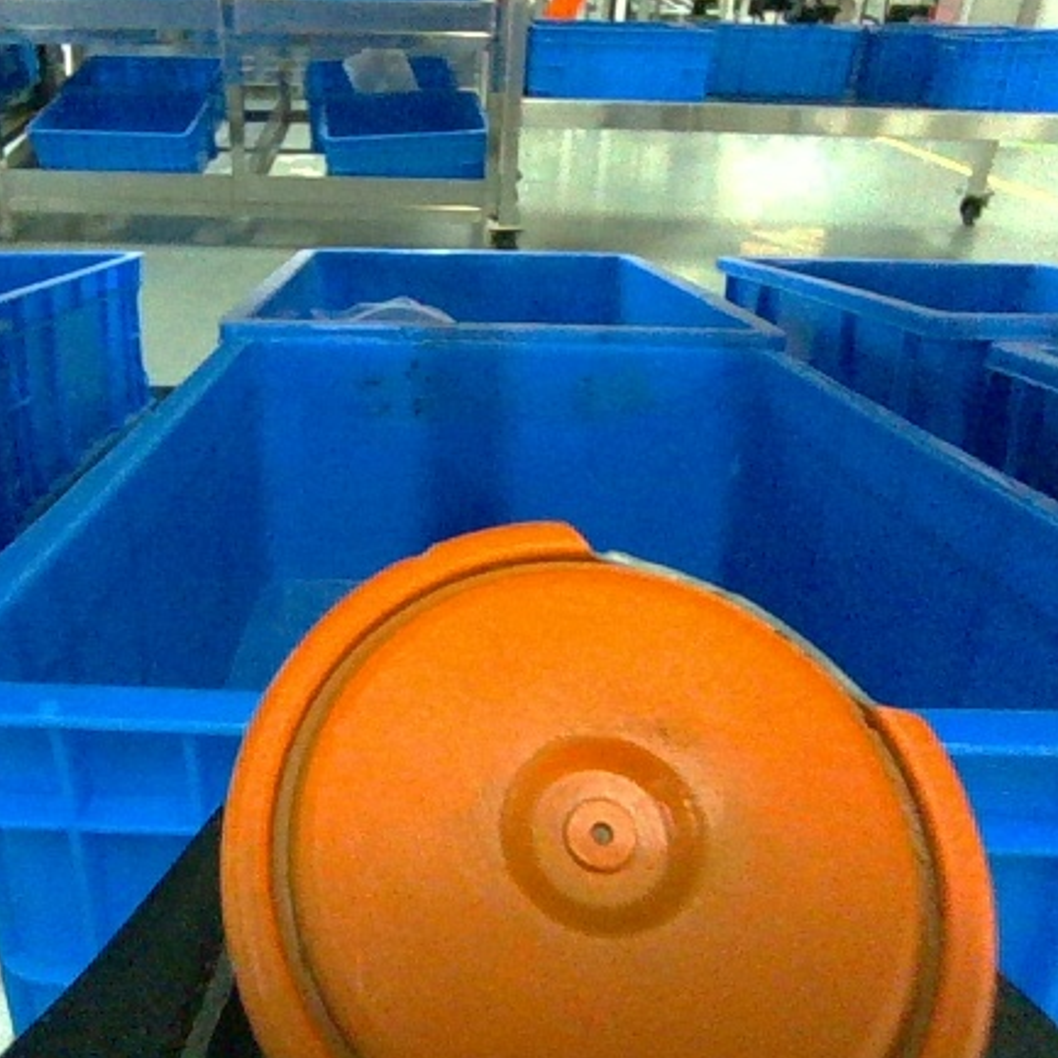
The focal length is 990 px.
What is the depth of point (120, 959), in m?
0.07
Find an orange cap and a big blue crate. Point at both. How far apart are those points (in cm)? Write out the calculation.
Orange cap: at (580, 849), depth: about 6.2 cm
Big blue crate: at (905, 331), depth: about 64.9 cm
Gap across the image: about 36.3 cm
Depth gap = 64.9 - 6.2 = 58.7 cm
Distance = sqrt(gap across the image^2 + depth gap^2) = sqrt(36.3^2 + 58.7^2) = 69.0 cm
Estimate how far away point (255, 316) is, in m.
0.65
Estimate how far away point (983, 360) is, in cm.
60.9
